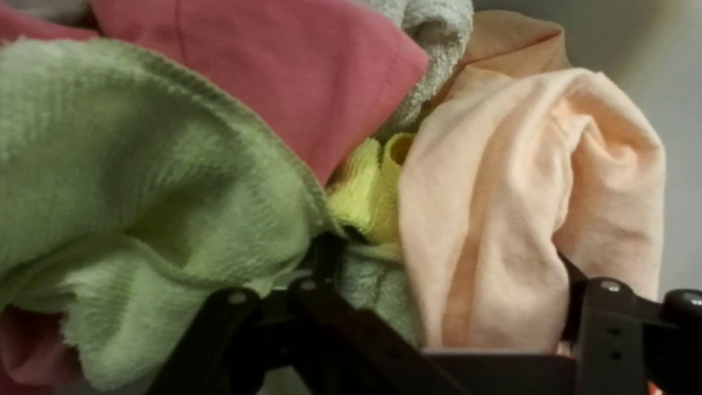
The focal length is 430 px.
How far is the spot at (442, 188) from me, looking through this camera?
The depth is 13.8 centimetres.
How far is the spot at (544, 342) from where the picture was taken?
That's 12.9 centimetres.
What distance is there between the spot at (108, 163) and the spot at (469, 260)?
It's about 11.2 centimetres.
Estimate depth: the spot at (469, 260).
I'd estimate 13.7 centimetres.
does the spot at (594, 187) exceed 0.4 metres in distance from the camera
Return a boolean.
false
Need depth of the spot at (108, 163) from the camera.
12.2 centimetres, roughly.
